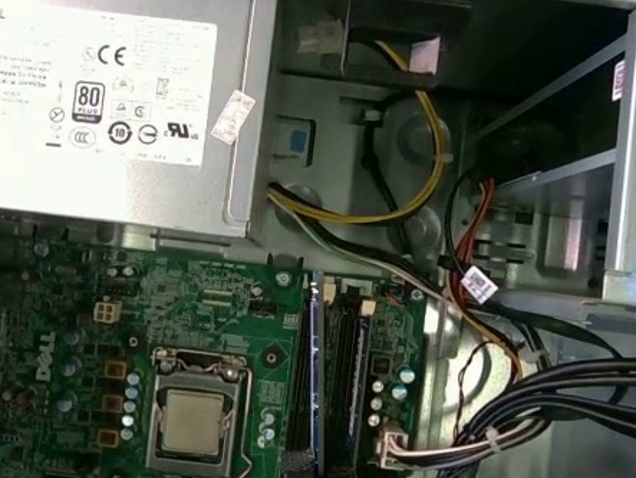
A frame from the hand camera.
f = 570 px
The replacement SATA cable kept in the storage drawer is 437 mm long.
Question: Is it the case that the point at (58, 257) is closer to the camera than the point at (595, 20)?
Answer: no

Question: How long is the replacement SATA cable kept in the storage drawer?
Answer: The replacement SATA cable is 437 mm long.

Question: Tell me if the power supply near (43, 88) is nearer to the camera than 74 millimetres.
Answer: no

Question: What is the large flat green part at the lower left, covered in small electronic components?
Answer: a computer motherboard

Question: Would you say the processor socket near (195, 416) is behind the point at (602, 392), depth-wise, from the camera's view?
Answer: yes

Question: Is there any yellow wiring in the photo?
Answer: Yes, there are yellow wires near the top middle of the photo.

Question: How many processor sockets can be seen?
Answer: one

